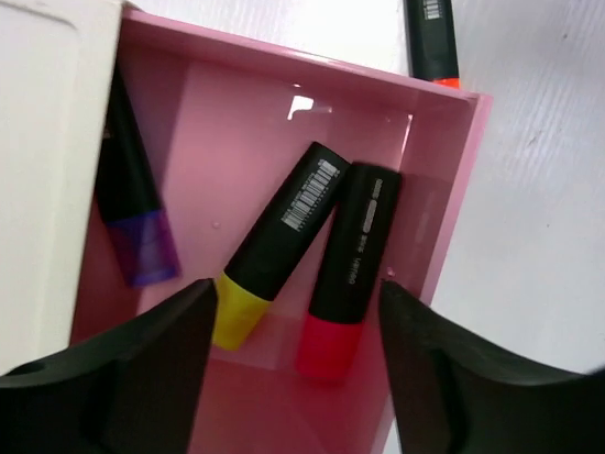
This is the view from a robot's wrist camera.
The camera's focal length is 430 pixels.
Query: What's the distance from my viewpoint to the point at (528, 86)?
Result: 26.7 centimetres
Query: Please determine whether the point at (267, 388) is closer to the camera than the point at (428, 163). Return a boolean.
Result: false
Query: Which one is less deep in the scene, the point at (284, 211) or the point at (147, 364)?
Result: the point at (147, 364)
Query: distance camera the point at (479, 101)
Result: 12.5 centimetres
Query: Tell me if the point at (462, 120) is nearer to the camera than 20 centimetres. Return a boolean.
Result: true
